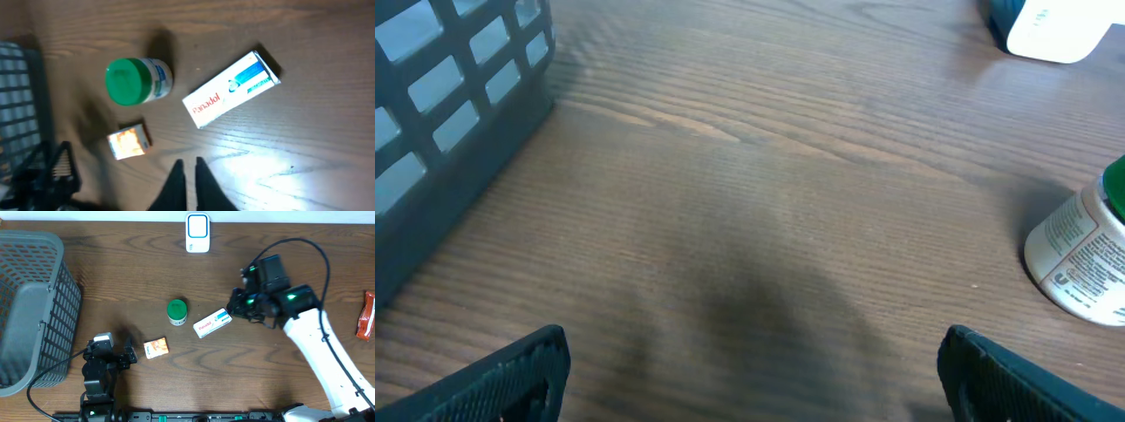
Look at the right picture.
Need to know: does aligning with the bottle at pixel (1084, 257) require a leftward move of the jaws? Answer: no
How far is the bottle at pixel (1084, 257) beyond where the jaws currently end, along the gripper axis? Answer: 8.7 centimetres.
